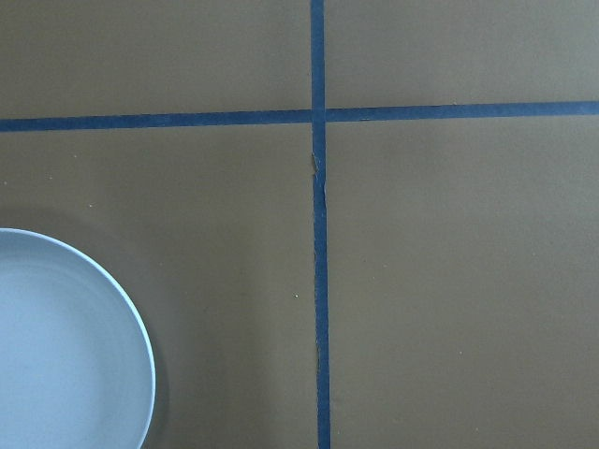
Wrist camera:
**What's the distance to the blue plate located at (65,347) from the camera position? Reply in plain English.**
In camera coordinates, the blue plate located at (65,347) has a depth of 34.3 cm.

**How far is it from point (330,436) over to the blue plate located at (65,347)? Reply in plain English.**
The segment joining point (330,436) and the blue plate located at (65,347) has a length of 22.3 cm.

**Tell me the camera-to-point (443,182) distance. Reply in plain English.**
The z-distance from the camera to point (443,182) is 33.4 cm.

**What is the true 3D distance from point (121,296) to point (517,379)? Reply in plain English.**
The actual distance between point (121,296) and point (517,379) is close to 31.4 cm.

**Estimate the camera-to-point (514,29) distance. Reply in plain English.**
The distance between the lens and point (514,29) is 32.6 cm.

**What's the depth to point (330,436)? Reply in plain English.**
The range from the camera to point (330,436) is 34.7 cm.

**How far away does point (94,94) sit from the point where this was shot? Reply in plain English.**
The z-distance from the camera to point (94,94) is 33.6 cm.

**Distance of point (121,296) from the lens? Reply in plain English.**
Point (121,296) is at a depth of 32.6 cm.

